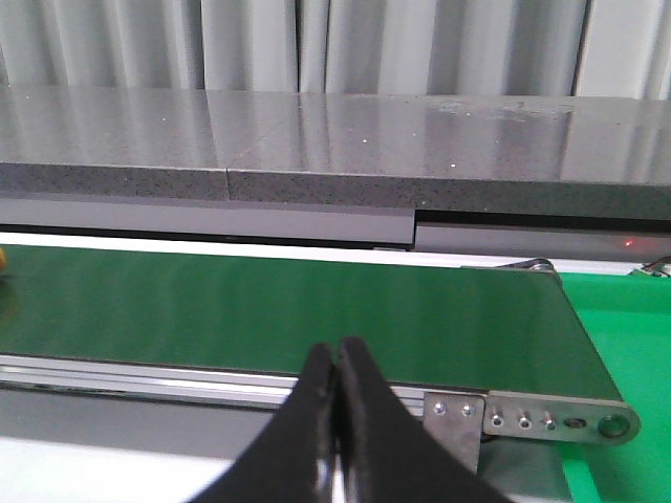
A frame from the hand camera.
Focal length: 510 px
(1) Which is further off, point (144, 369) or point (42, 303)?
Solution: point (42, 303)
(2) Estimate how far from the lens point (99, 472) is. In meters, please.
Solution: 0.331
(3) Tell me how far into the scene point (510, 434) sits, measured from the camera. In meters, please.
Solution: 0.290
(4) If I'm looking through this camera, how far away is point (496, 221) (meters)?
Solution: 0.597
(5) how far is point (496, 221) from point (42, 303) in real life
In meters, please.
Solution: 0.461
